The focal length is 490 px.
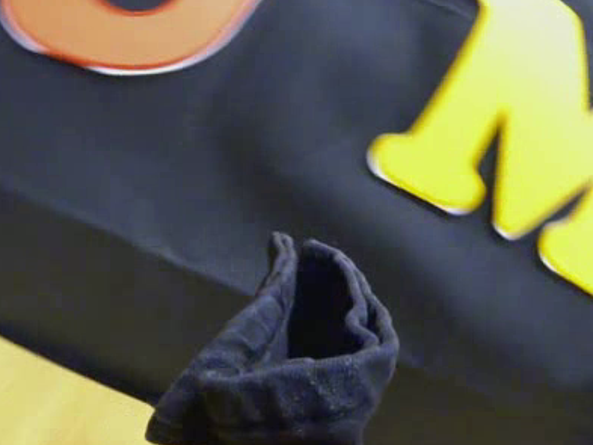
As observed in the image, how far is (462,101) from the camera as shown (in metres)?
0.442

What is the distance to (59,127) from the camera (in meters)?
0.430

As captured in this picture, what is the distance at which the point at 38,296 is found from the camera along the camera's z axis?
0.465m

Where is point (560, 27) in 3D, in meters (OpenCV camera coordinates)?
(0.281, -0.254, 0.433)

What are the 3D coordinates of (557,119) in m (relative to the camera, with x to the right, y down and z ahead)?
(0.272, -0.133, 0.449)

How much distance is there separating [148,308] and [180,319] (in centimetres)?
3.5

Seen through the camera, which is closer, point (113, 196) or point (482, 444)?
point (113, 196)

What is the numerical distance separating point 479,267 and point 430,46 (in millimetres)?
259

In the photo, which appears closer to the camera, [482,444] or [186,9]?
[186,9]

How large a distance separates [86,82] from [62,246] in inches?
7.40

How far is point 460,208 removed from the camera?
45.9 centimetres

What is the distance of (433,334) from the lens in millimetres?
480

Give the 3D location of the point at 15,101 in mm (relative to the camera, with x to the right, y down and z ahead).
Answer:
(-284, -152, 424)

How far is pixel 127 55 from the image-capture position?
42.4 cm

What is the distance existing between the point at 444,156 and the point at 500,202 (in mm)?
81

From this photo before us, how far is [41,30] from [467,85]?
43.0 centimetres

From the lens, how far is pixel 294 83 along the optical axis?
434mm

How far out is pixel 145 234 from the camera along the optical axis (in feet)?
1.469

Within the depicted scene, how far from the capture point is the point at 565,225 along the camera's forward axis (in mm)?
470

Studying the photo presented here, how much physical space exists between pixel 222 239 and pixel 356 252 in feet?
0.424
